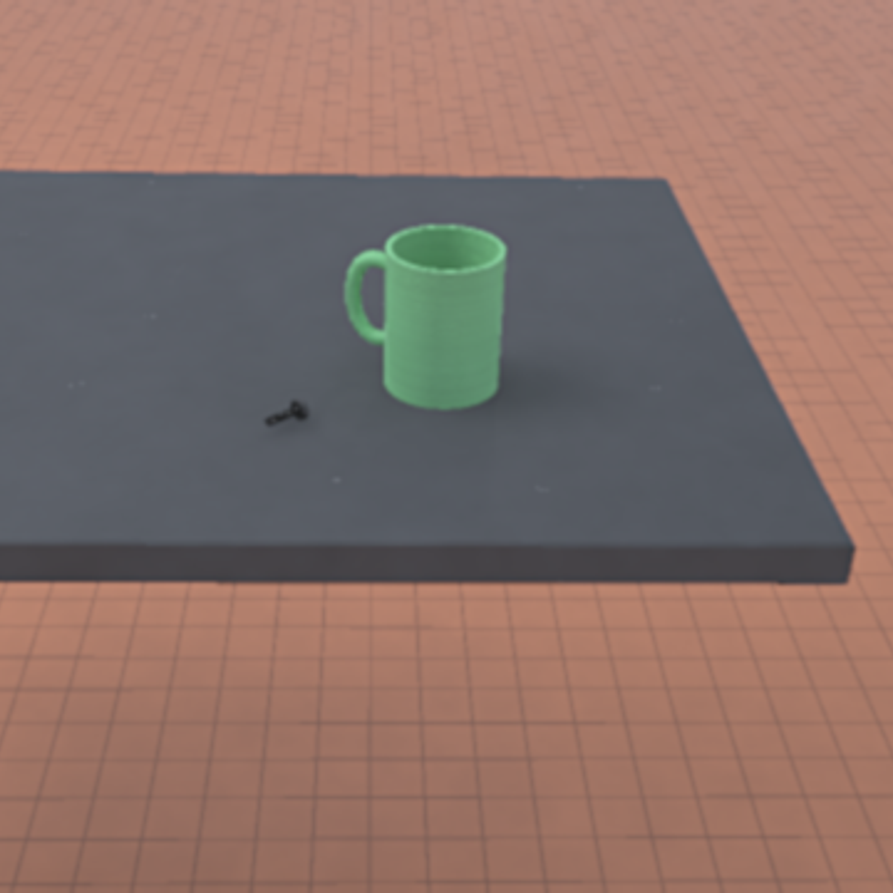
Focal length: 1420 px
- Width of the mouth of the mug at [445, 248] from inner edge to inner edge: 0.07 m
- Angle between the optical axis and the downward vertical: 59°
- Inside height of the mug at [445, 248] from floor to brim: 0.09 m
